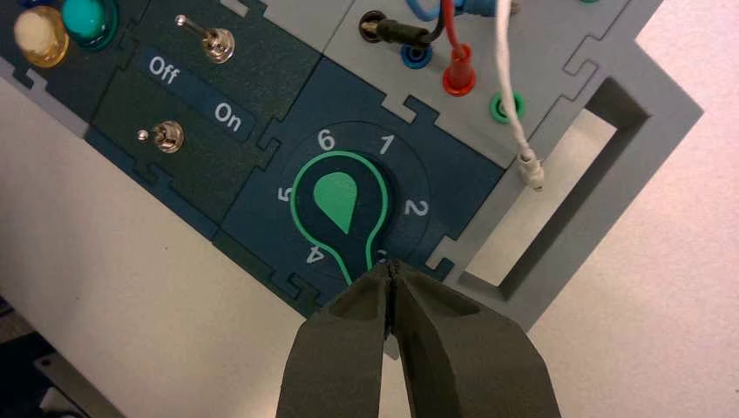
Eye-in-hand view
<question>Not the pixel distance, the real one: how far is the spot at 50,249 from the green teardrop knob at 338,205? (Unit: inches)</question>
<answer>Close to 12.7 in.</answer>
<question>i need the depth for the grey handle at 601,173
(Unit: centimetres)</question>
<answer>It's roughly 15.2 cm from the lens.</answer>
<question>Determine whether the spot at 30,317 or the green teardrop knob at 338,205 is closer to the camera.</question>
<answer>The green teardrop knob at 338,205, it seems.</answer>
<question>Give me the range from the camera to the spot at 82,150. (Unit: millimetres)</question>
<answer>Its depth is about 312 mm.</answer>
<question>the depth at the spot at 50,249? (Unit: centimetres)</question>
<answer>Roughly 32.5 cm.</answer>
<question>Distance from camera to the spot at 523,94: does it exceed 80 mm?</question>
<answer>yes</answer>
